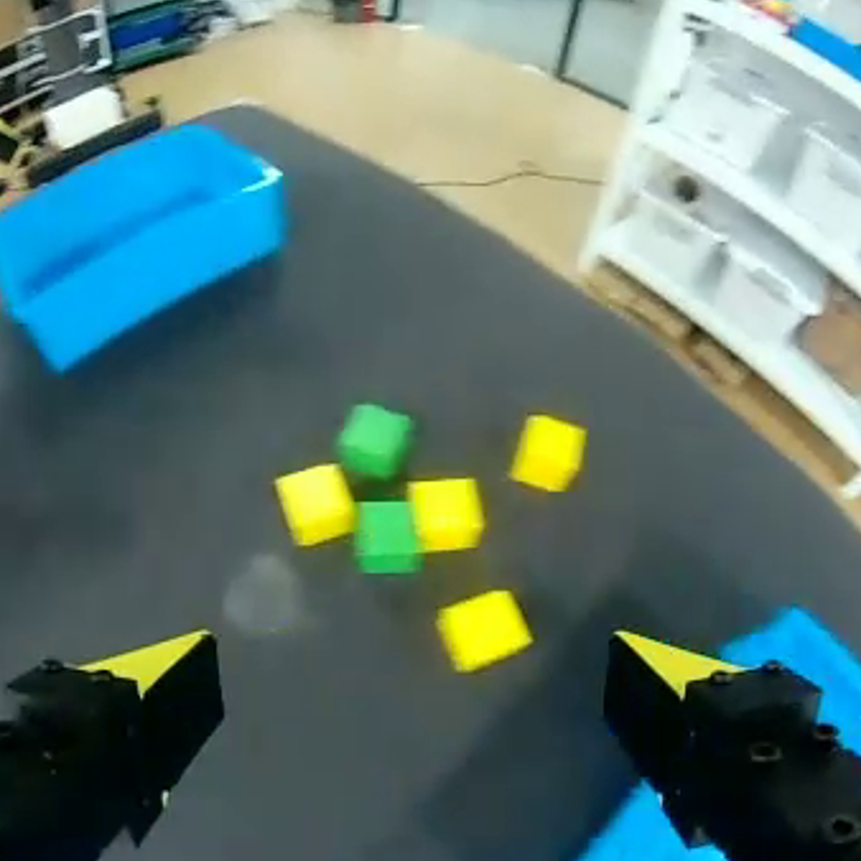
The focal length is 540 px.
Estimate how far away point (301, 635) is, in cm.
26.7
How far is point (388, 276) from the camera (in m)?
0.42
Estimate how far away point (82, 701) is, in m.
0.06
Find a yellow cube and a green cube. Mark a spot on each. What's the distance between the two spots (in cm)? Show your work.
Yellow cube: at (485, 630), depth ≈ 25.0 cm
Green cube: at (383, 536), depth ≈ 27.2 cm
Difference across the image ≈ 6.6 cm
Depth difference = 27.2 - 25.0 = 2.2 cm
Straight-line distance = sqrt(difference across the image^2 + depth difference^2) = sqrt(6.6^2 + 2.2^2) = 7.0 cm
